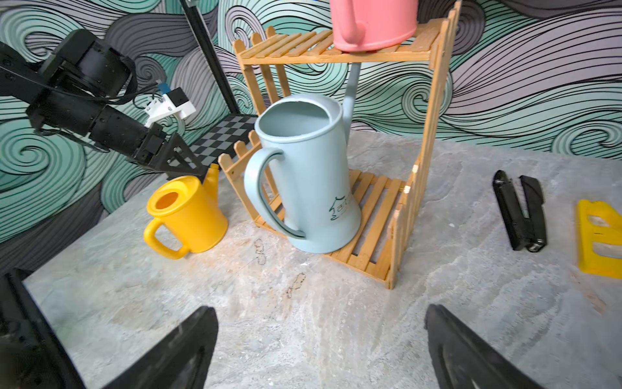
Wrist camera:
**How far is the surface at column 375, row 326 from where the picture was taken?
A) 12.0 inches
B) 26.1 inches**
A) 12.0 inches

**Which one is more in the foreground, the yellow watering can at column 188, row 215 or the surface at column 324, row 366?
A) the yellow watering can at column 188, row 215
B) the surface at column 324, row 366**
B) the surface at column 324, row 366

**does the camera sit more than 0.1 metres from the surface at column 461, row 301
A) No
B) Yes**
B) Yes

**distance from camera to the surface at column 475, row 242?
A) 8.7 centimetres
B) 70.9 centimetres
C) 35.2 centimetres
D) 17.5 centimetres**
C) 35.2 centimetres

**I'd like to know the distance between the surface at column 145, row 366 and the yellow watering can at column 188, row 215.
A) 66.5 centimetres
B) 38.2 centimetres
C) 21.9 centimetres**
B) 38.2 centimetres

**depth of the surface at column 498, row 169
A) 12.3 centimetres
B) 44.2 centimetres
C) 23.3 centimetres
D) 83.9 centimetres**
B) 44.2 centimetres

